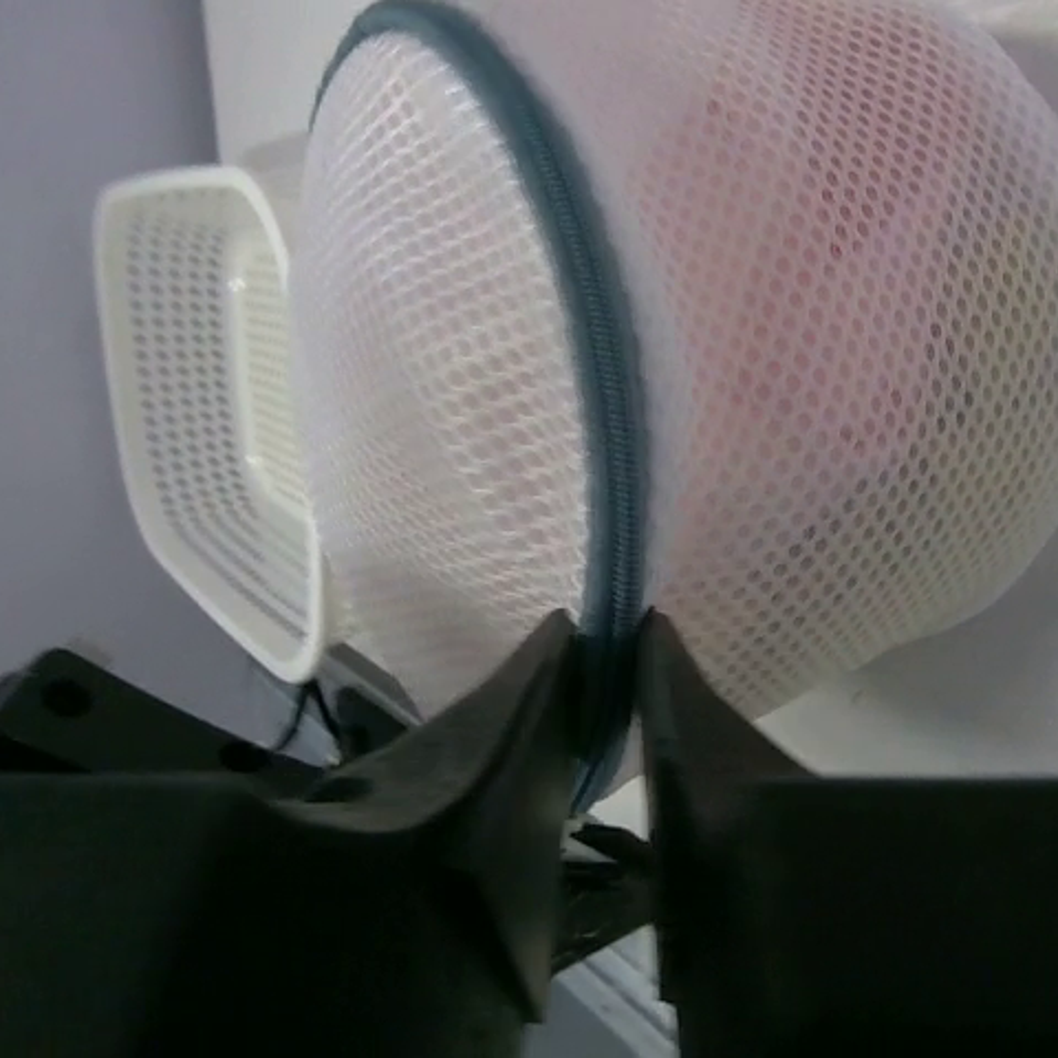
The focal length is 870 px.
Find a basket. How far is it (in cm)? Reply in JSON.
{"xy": [192, 254], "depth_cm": 59.1}
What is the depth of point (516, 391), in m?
0.141
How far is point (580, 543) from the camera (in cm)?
13.8
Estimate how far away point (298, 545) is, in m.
0.581
